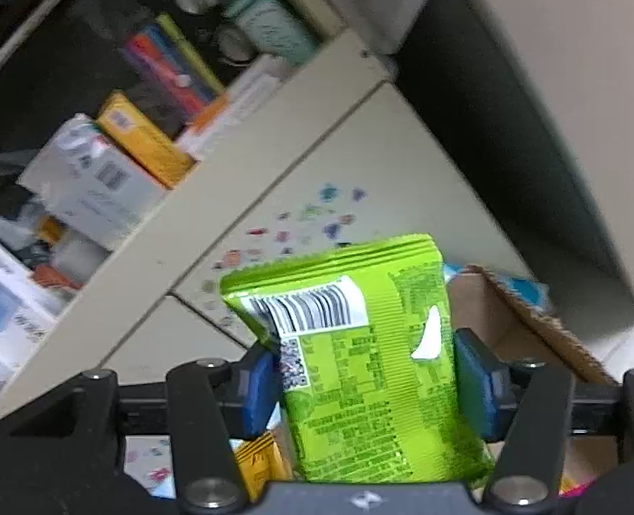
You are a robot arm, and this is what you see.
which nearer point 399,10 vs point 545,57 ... Point 545,57
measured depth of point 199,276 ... 451mm
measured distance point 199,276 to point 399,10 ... 292mm
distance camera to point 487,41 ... 392mm
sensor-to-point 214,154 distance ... 413mm
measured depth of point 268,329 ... 123mm
